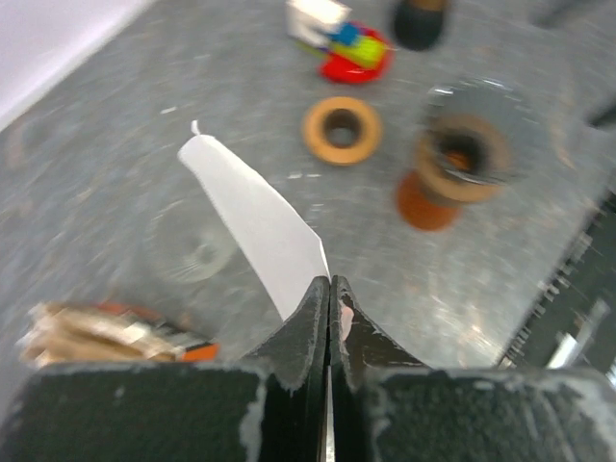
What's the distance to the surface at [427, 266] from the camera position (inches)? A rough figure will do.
roughly 21 inches

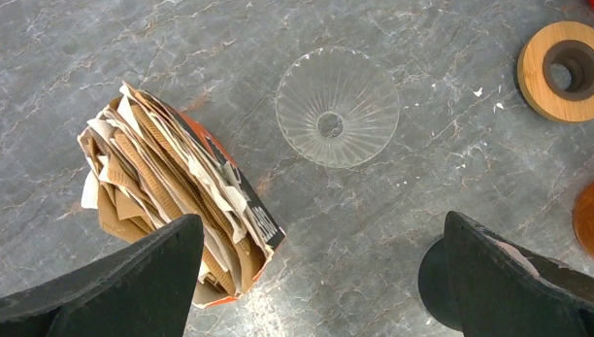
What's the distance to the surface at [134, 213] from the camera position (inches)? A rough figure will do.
roughly 10 inches

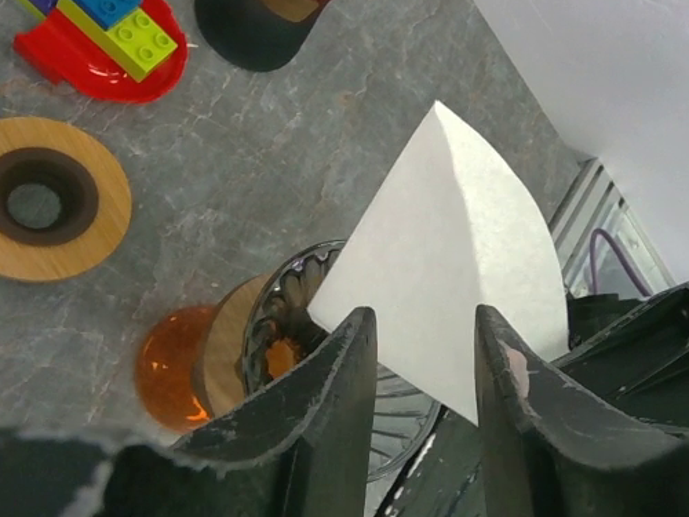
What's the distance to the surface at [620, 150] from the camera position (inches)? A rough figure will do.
roughly 29 inches

